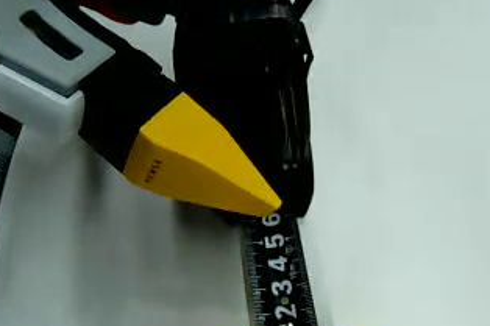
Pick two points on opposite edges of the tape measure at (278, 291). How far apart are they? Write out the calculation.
Physical size ≈ 2.2 cm
Edge pixels: (249, 297), (309, 285)
Size in the image = √((309 - 249)² + (297 - 285)²) = 61 px
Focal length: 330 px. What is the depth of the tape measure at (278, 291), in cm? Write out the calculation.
Depth = focal length × physical size / size in the image = 330 × 2.2 / 61 = 11.9 cm
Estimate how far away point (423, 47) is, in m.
0.199
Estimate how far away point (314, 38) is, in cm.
20.7
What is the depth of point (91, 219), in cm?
16.1
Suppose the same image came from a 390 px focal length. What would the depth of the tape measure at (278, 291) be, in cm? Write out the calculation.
Depth = focal length × physical size / size in the image = 390 × 2.2 / 61 = 14.1 cm
